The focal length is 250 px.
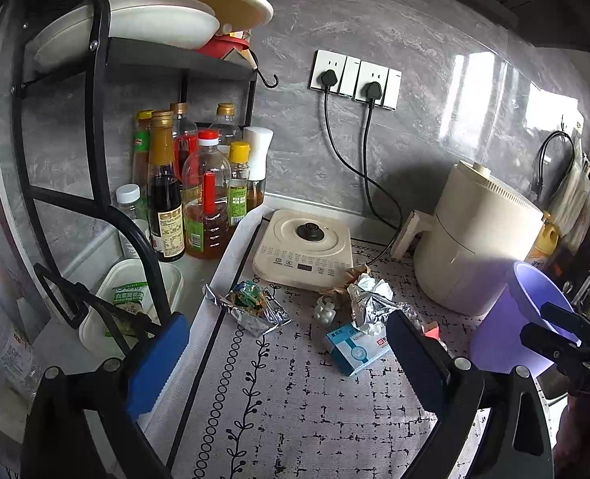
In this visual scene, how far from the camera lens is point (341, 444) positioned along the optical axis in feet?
0.656

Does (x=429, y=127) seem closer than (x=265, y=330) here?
No

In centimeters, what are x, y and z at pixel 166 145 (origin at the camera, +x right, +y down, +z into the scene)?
(-18.2, -13.5, 30.1)

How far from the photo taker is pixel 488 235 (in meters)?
0.315

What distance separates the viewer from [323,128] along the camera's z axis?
18.67 inches

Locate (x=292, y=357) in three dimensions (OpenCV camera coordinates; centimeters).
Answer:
(-0.2, 15.3, 29.4)

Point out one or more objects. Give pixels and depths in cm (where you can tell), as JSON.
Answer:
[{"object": "patterned mat", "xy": [307, 420], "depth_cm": 22.4}, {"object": "foil wrapper", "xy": [255, 307], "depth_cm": 30.5}, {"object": "flat cooker", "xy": [304, 248], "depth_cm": 45.3}, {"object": "cables", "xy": [366, 177]}]

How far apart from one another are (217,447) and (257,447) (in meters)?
0.042

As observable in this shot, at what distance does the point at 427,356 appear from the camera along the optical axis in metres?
0.073

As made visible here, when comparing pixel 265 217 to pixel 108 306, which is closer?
pixel 108 306

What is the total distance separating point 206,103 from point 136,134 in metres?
0.197

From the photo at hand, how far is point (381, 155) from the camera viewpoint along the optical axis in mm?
490

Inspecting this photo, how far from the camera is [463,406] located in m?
0.047

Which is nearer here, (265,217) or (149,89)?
(149,89)

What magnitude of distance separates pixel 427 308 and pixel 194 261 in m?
0.440

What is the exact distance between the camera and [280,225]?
50.1 cm

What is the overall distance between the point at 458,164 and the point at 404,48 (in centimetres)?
26.0

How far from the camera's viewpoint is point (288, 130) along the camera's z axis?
19.04 inches
